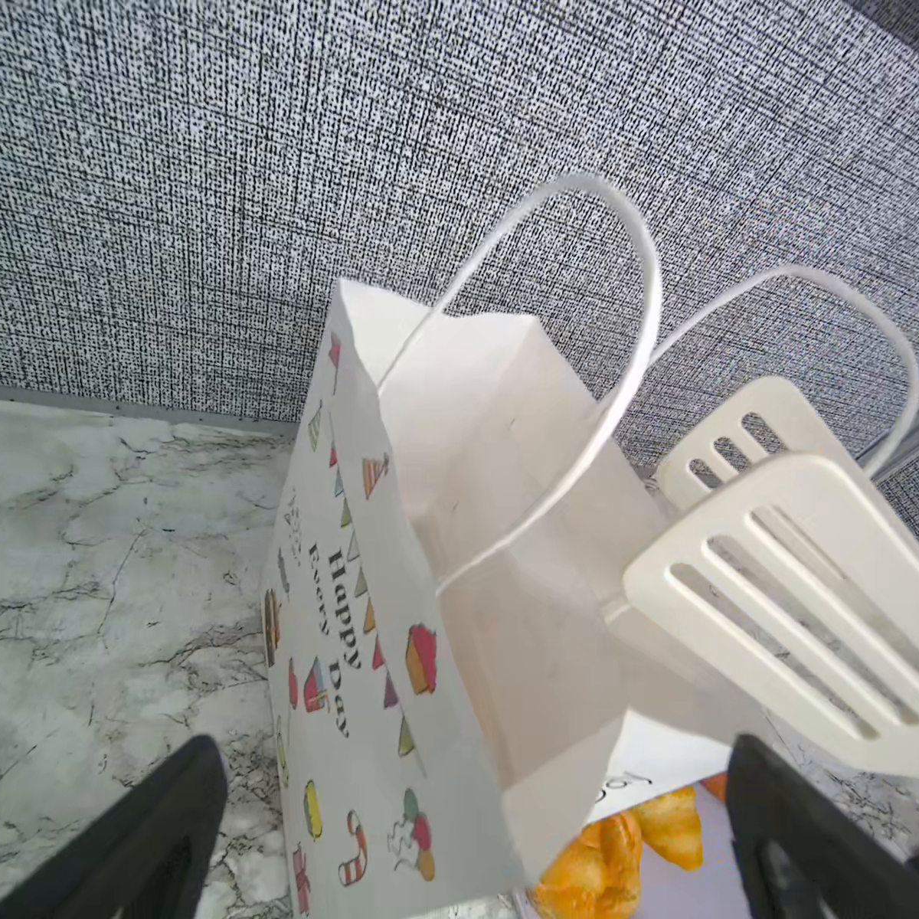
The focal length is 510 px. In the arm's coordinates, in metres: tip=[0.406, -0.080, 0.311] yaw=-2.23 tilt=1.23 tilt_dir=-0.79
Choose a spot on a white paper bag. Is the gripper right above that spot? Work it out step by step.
White paper bag: at (435, 645)
Where the gripper would land: (314, 888)
Gap right in the image ≈ 0.004 m
Gap up in the image ≈ 0.039 m
Image right, in the arm's axes = (cos(yaw), sin(yaw)) = (cos(-2.23), sin(-2.23)) = (-0.612, -0.790)
Image up, in the arm's axes = (-sin(yaw), cos(yaw)) = (0.790, -0.612)
Move = gap right × image right + gap up × image up = 0.004 × (-0.612, -0.790) + 0.039 × (0.790, -0.612) = (0.028, -0.027) m
New position = tip + move = (0.406, -0.080) + (0.028, -0.027) = (0.434, -0.107) m
Length of the move = √(0.028² + (-0.027)²) = 0.039 m
Lined up (within 0.02 m)? 0.039 ≥ 0.02, so no
